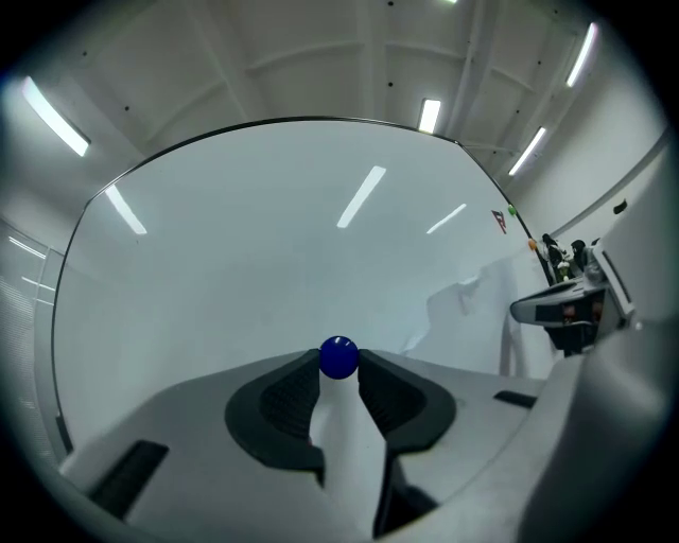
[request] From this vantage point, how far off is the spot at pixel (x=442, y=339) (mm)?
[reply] 141mm
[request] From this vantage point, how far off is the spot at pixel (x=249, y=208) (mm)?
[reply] 166mm
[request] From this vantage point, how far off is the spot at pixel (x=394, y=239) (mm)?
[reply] 177mm
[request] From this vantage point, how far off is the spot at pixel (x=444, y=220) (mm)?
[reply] 206mm
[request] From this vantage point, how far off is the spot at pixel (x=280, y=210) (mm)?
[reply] 170mm
